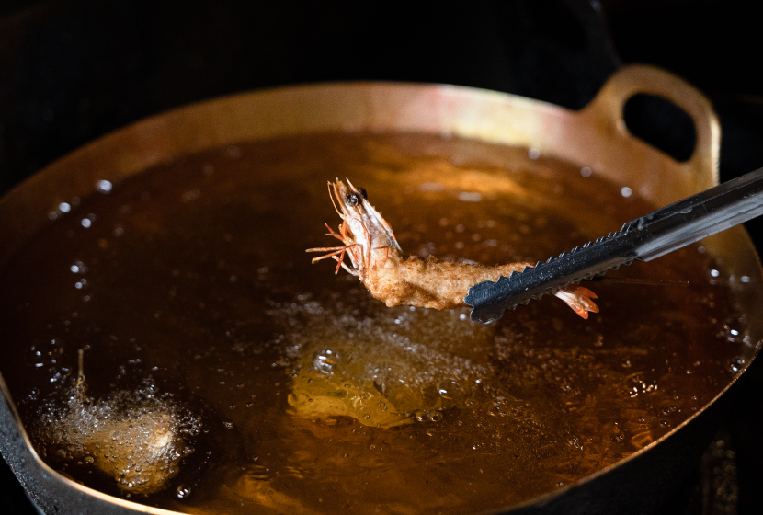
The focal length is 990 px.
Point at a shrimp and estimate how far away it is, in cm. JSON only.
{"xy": [412, 270], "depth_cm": 45.3}
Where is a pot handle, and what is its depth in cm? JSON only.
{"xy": [669, 92], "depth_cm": 56.9}
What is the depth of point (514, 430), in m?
0.439
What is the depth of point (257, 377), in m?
0.465
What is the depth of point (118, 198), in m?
0.586
